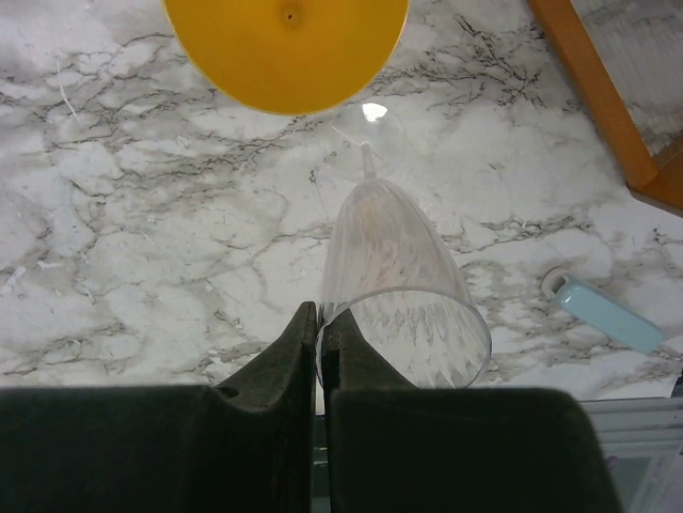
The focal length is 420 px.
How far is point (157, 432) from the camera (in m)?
0.03
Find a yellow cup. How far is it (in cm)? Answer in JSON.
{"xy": [236, 50], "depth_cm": 16.0}
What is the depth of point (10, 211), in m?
0.32
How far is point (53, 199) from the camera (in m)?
0.32
